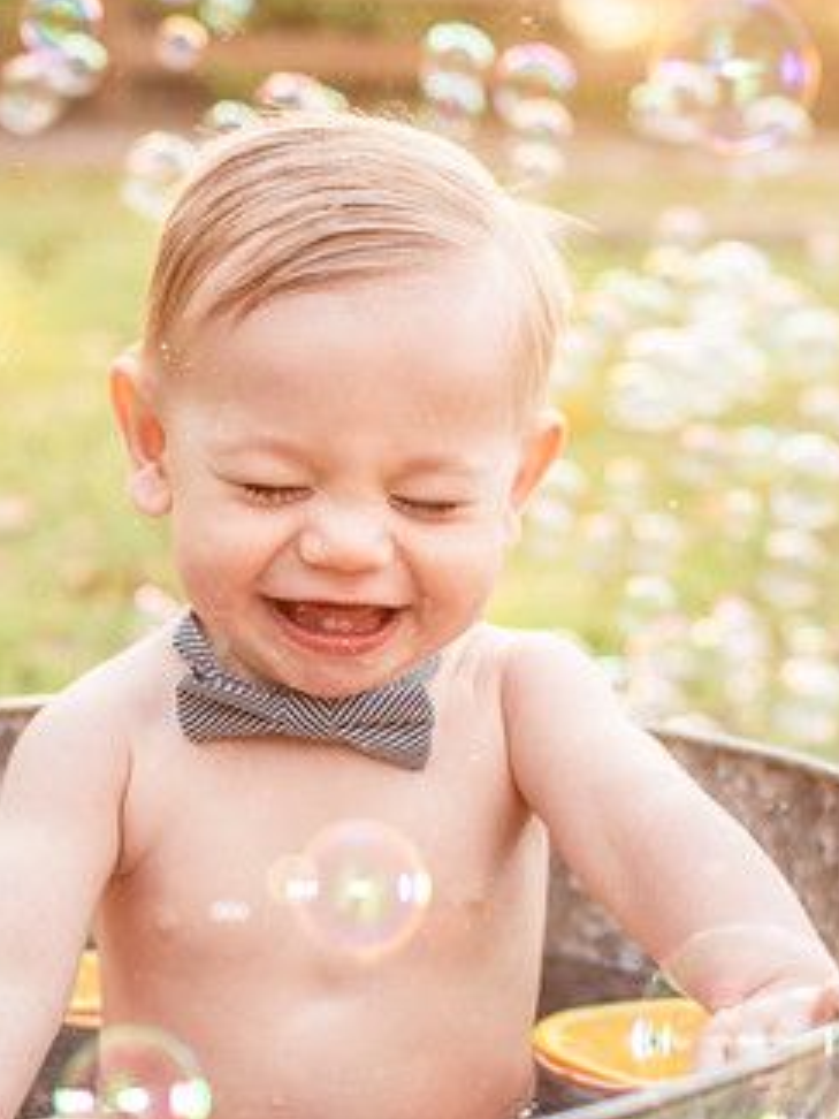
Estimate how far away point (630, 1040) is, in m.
1.947
